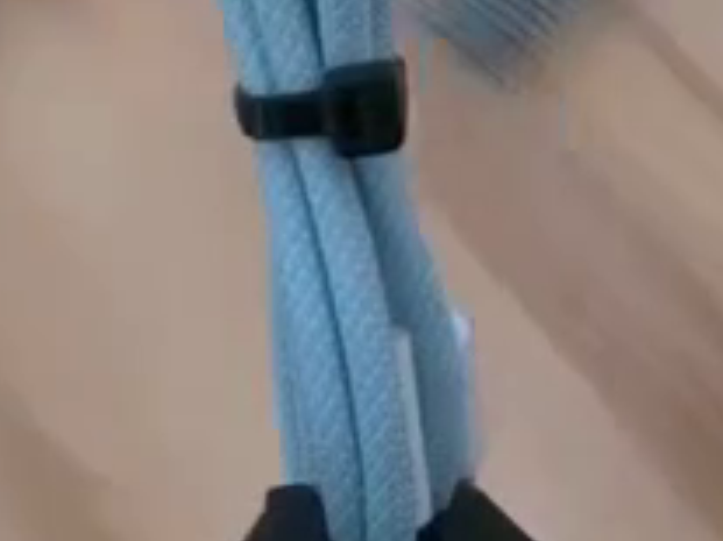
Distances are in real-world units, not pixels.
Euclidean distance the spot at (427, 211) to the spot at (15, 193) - 11.5 cm
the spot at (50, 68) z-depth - 28.6 cm
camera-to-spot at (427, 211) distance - 23.9 cm
